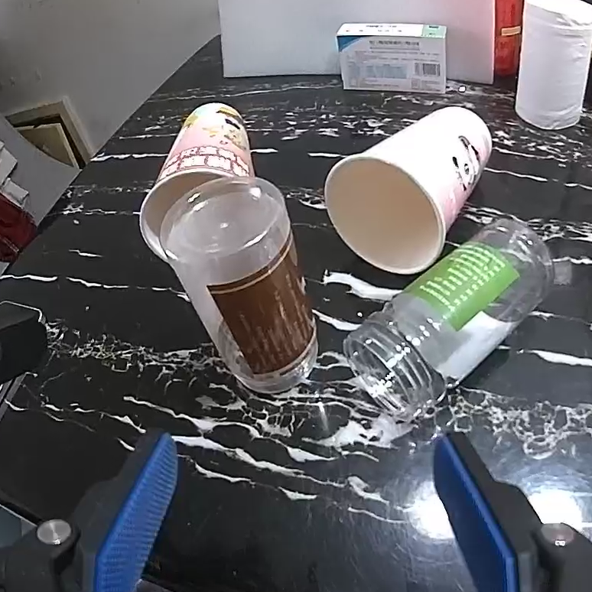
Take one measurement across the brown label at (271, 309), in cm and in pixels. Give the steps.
Actual size ~ 4.3 cm
Endpoints: (230, 331), (305, 292)
Apparent size = sqrt((305 - 230)**2 + (331 - 292)**2) = 85 px
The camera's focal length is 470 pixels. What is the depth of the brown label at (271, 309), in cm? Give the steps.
Depth = focal length * actual size / apparent size = 470 * 4.3 / 85 = 23.8 cm
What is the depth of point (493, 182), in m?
0.373
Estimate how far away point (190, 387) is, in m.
0.299
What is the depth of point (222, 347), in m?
0.249
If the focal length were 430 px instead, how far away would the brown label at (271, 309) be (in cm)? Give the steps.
Depth = focal length * actual size / apparent size = 430 * 4.3 / 85 = 21.8 cm
